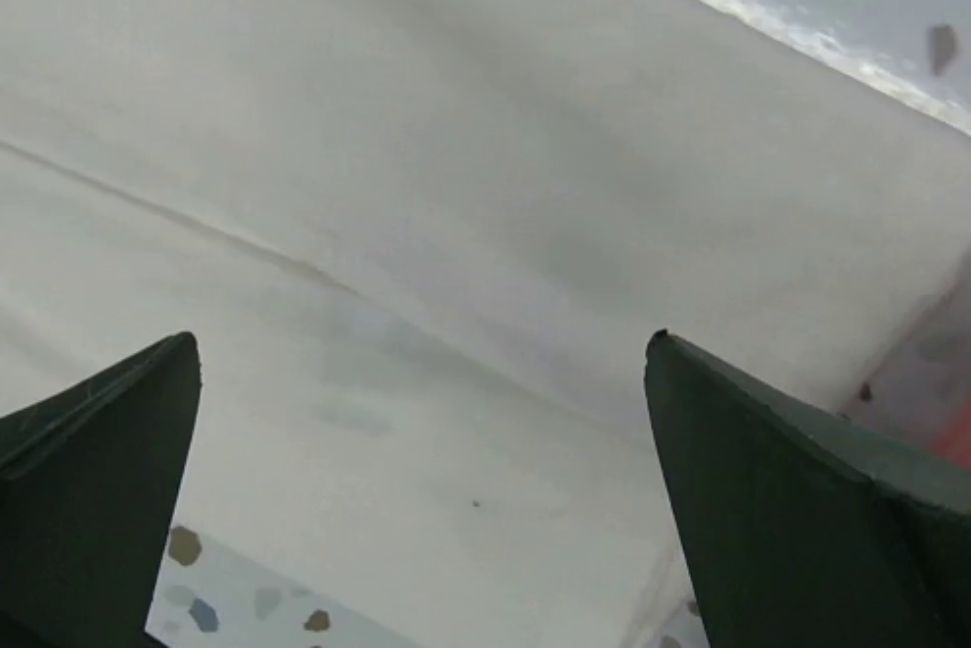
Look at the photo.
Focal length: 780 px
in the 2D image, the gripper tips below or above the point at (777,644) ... Above.
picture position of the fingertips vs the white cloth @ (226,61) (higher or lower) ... Lower.
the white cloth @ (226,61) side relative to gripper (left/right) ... Left.
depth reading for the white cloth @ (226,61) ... 0.248 metres.
